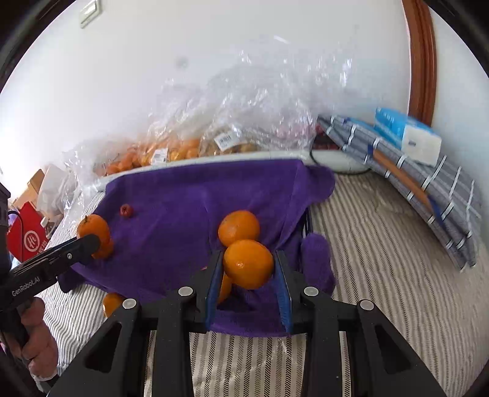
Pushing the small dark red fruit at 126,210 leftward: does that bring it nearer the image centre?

no

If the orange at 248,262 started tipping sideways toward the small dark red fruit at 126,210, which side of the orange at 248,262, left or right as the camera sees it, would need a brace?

left

